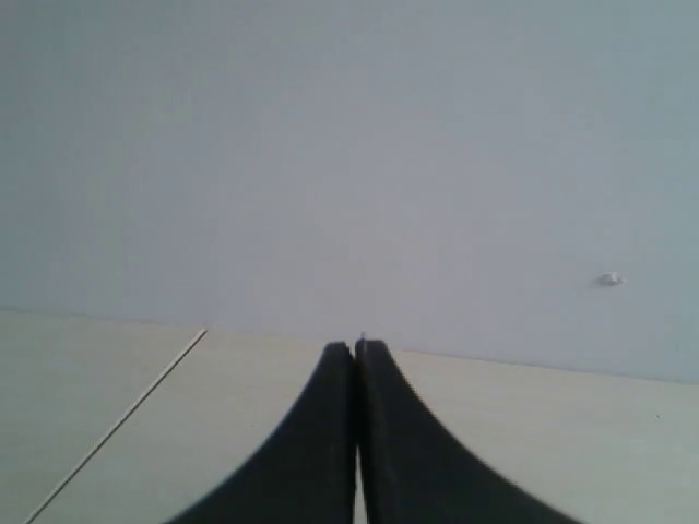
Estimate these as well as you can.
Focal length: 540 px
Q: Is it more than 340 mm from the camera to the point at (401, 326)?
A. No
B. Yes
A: B. Yes
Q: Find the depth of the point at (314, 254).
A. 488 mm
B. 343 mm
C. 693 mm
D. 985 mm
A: C. 693 mm
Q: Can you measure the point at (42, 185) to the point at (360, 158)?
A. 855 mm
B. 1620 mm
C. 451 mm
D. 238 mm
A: C. 451 mm
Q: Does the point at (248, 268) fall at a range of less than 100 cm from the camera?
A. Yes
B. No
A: A. Yes
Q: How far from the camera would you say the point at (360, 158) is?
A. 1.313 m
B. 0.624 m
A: B. 0.624 m
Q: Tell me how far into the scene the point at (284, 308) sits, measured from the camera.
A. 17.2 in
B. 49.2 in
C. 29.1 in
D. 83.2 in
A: C. 29.1 in
